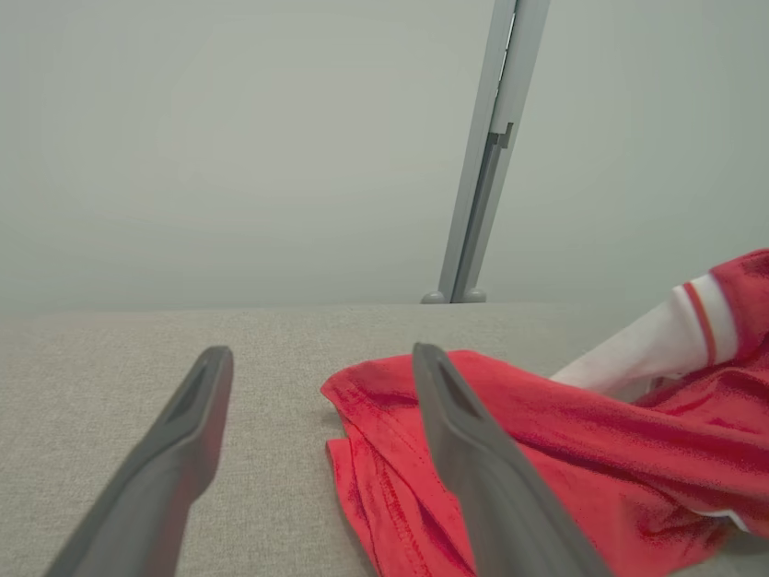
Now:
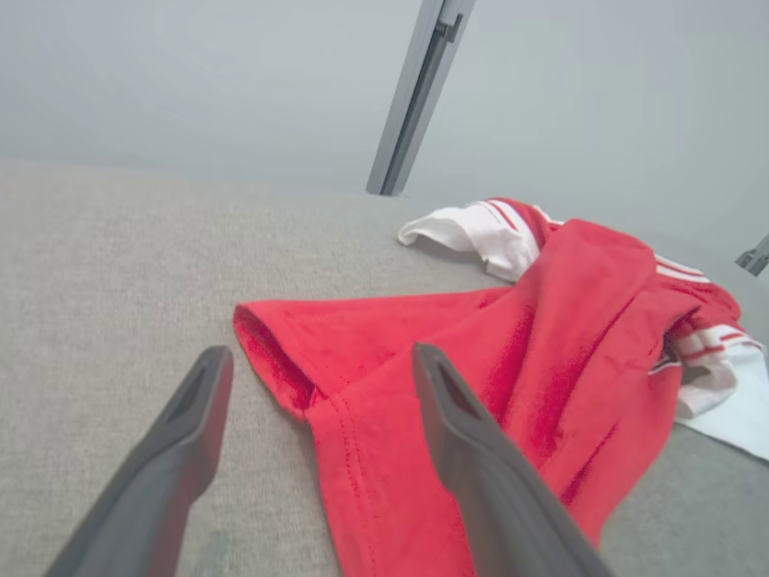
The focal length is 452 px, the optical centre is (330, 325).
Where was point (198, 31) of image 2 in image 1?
[273, 181]
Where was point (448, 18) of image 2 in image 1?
[499, 128]
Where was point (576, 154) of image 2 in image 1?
[653, 230]
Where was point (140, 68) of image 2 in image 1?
[225, 218]
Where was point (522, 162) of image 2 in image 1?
[596, 246]
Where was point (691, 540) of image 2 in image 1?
out of view
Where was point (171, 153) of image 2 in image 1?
[255, 284]
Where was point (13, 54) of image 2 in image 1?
[121, 221]
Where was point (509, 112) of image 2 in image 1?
[573, 202]
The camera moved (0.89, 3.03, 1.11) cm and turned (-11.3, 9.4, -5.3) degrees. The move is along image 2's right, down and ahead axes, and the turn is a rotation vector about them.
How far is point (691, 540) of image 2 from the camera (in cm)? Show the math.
Same point in image 1: out of view, so can't triangulate
Depth by eye ~ 20.5 cm
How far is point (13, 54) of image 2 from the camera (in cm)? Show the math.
Same point in image 1: (121, 221)
Lens distortion: too large to triangulate
Depth by eye ~ 50.1 cm
